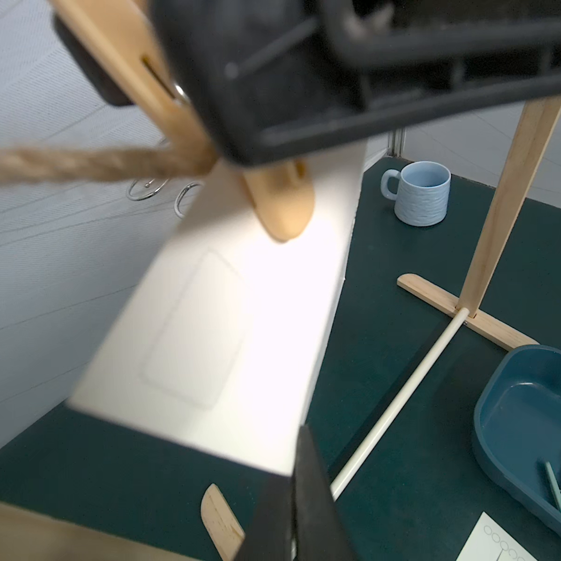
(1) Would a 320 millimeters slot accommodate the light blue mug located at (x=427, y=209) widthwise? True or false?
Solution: true
